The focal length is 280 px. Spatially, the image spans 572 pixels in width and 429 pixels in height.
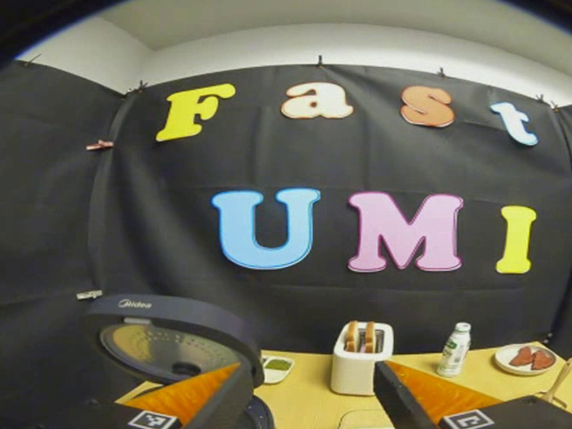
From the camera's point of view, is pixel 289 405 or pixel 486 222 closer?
pixel 289 405

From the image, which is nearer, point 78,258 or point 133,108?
point 78,258

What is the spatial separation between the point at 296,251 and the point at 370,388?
499mm

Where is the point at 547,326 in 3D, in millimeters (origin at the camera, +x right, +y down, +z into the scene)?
(953, 416, 592)

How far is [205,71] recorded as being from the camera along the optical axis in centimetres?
97.3

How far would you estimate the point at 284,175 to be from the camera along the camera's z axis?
87.1 centimetres

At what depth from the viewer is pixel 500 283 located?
2.302 feet

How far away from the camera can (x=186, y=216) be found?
2.984 feet

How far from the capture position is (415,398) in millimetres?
79

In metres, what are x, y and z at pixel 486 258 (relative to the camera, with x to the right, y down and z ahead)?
(0.659, 0.139, 0.731)

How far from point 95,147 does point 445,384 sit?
124.6 cm

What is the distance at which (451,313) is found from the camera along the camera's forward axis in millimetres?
737

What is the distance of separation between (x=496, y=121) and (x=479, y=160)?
0.232 metres

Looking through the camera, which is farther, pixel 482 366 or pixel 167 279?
pixel 167 279

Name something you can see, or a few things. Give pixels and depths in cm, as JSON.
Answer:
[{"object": "toaster", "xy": [358, 357], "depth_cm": 50.5}, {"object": "table", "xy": [313, 426], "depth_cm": 40.0}]

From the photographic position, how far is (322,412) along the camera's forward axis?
452 millimetres

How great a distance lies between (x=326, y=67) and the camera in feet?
2.910

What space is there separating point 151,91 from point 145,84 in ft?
0.294
